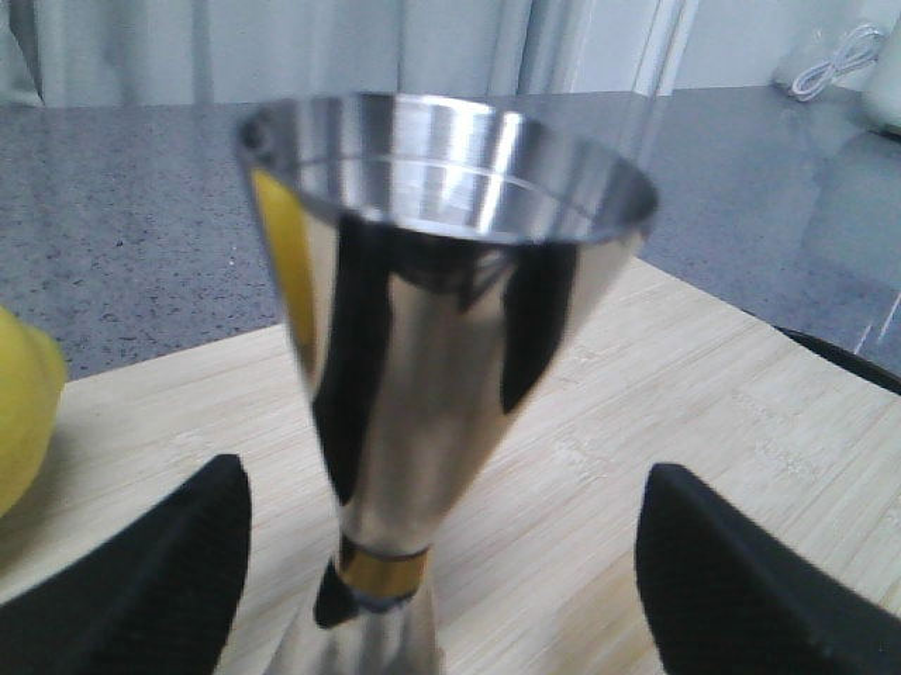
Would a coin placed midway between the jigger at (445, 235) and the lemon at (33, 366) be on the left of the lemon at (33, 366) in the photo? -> no
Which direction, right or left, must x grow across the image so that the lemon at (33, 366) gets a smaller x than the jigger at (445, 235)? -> right
